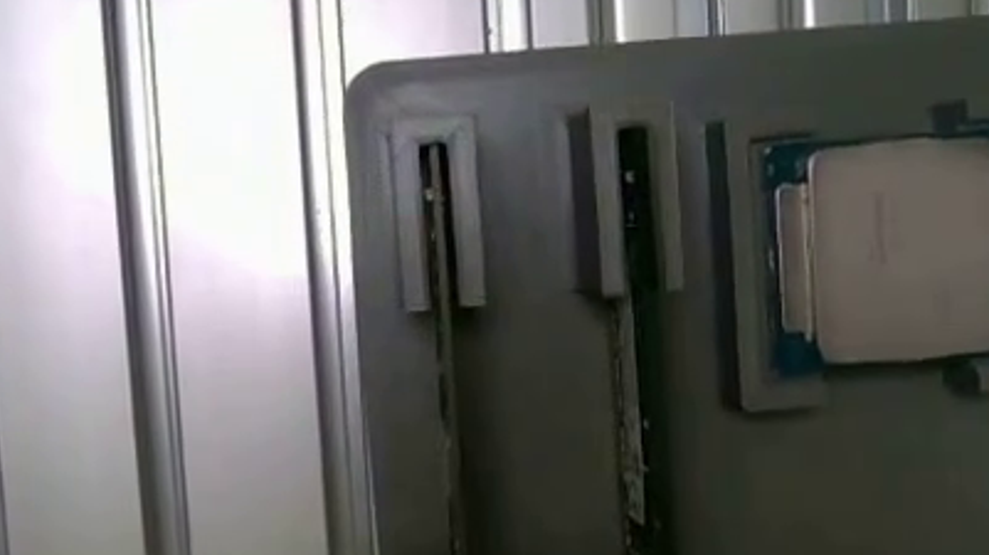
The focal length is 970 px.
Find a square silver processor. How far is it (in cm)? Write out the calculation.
Position in the image: (908, 233)
Opposite edges: (898, 142), (908, 361)
Apparent size = √((908 − 898)² + (361 − 142)²) = 219 px
Real size ≈ 4.2 cm
Distance = focal length × real size ÷ apparent size = 970 × 4.2 ÷ 219 = 18.6 cm
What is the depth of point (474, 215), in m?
0.18
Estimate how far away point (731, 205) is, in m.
0.19
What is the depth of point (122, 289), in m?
0.21
